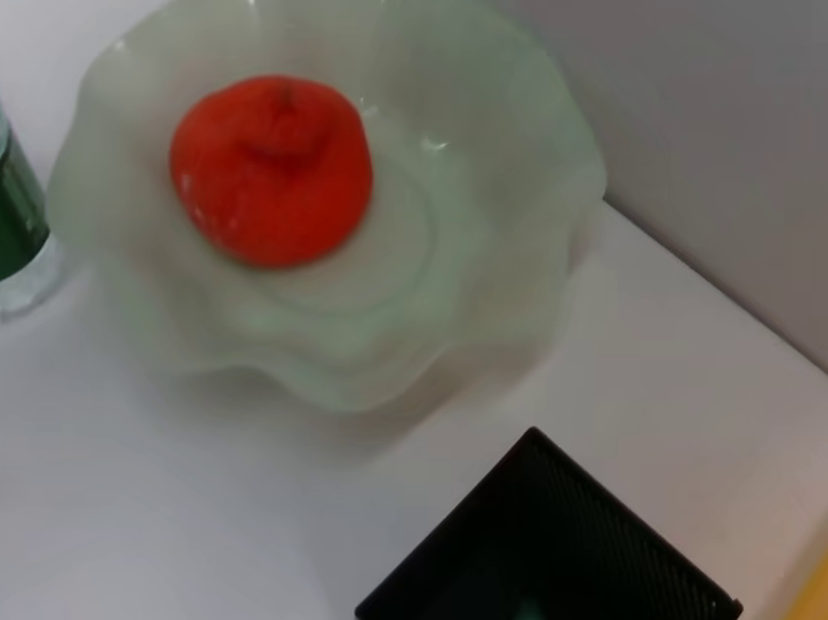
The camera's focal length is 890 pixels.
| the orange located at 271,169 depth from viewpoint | 359 millimetres |
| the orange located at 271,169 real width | 82 millimetres |
